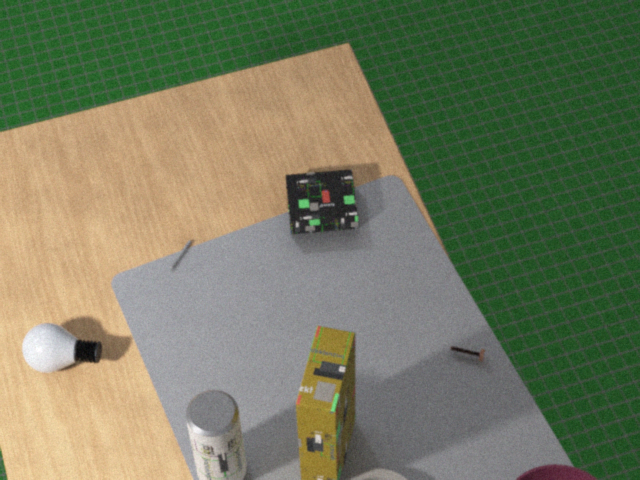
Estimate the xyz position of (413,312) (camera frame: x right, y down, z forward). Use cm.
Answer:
(10.8, 8.4, 161.2)

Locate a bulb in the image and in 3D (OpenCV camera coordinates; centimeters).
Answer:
[57, 348], at (-29.0, 12.0, 154.0)

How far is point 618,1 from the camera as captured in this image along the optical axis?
10.143 feet

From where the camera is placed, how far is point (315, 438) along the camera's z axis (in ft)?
4.55

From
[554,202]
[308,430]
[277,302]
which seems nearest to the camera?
[308,430]

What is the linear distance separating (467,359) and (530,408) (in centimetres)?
9.1

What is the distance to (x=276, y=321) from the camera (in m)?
1.61

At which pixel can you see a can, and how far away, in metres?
(216,436), 1.380 metres

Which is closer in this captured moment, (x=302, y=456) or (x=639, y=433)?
(x=302, y=456)

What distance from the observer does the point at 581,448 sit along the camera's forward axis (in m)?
2.46

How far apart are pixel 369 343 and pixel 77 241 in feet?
1.24

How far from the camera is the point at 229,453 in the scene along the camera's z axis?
142.0 cm

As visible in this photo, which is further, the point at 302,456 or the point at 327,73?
the point at 327,73

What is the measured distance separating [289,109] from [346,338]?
1.636 feet

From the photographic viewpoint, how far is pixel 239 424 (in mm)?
1406

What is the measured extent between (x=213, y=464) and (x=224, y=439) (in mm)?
52

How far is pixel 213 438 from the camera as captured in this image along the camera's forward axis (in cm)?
138.3

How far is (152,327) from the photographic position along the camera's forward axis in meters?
1.61

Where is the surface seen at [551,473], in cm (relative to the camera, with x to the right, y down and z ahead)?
(24.2, 24.4, 146.0)
